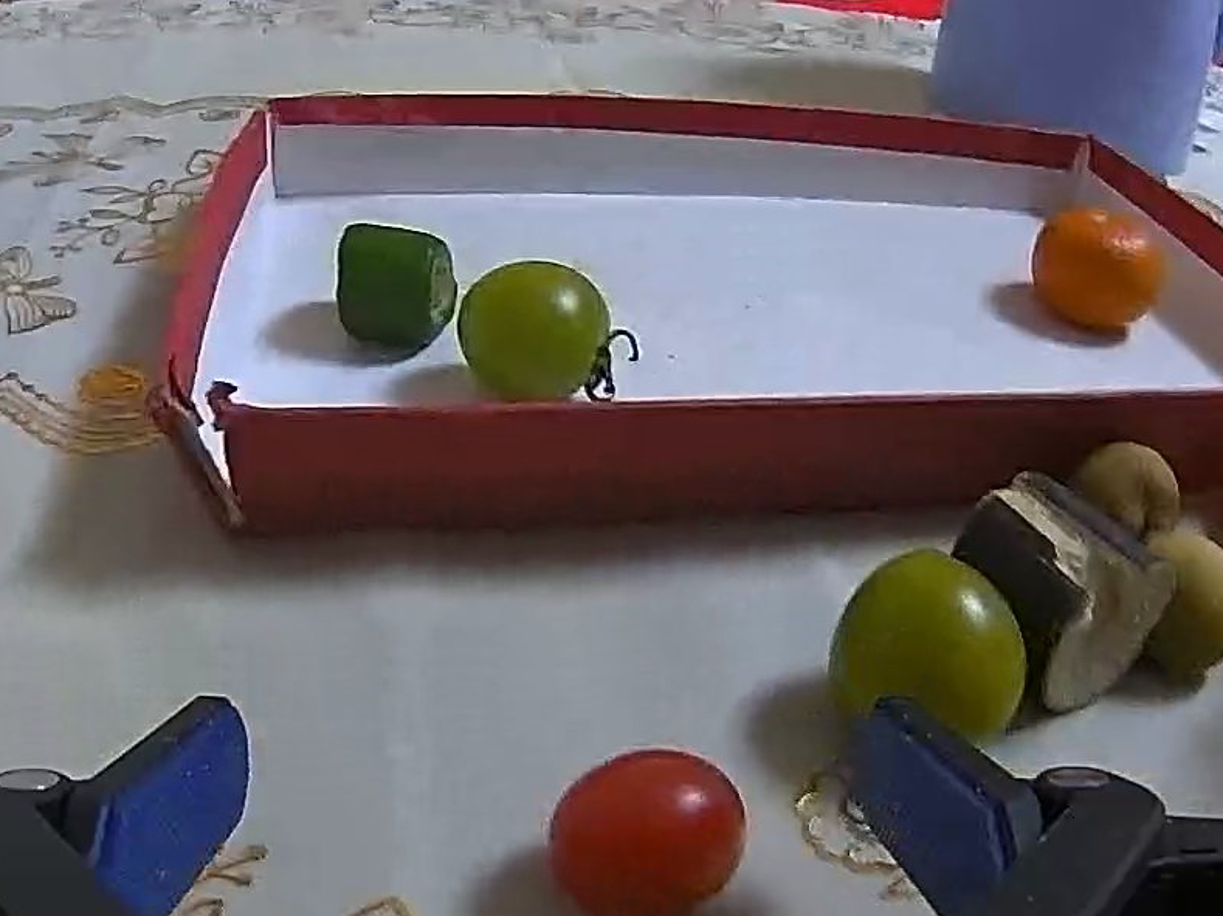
quick one: does the red tomato at x=647, y=836 move right or left to get to the green chunk at x=389, y=275? left
Is the red tomato at x=647, y=836 to the right of the green tomato at x=932, y=633 or to the left of it, in the image? left
In comparison with the green chunk at x=389, y=275, is the tray at x=819, y=282 positioned left or right in the photo? right
which direction in depth does the tray at x=819, y=282 travel to get to the red tomato at x=647, y=836: farther from the camera or closer to it? closer
To be placed on the red tomato at x=647, y=836, does the tray at x=819, y=282 have to go down or up in the frame? down
Relative to where the green chunk at x=389, y=275 is in the frame, is the green tomato at x=932, y=633 up or down? down
Along the camera's depth axis, is the tray at x=819, y=282 farther or closer than the green tomato at x=932, y=633? farther
I need to know whether the red tomato at x=647, y=836 is narrow enough for fingers that open to 10 mm. Is it? Reply YES or NO. NO
